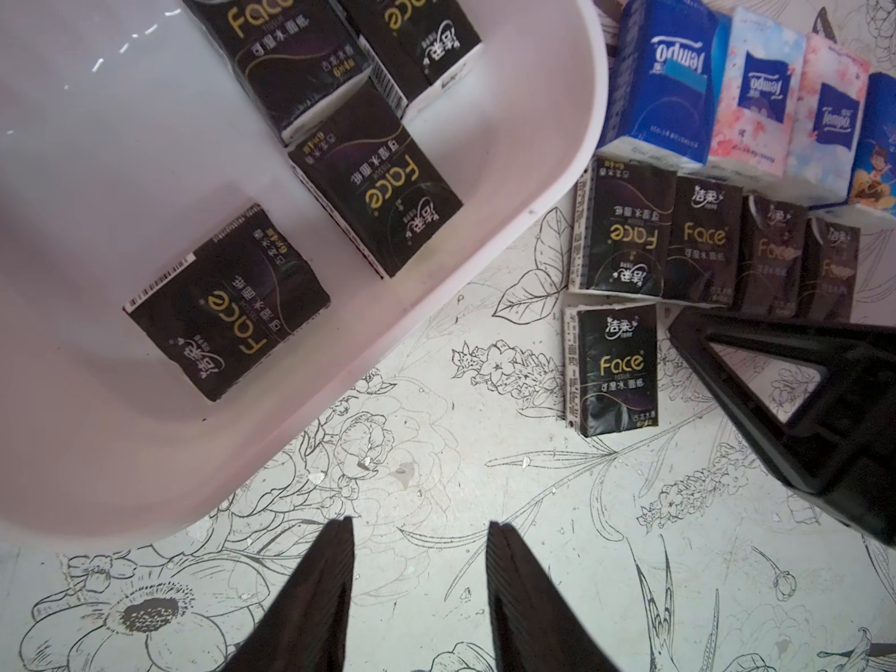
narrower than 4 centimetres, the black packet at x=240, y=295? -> nope
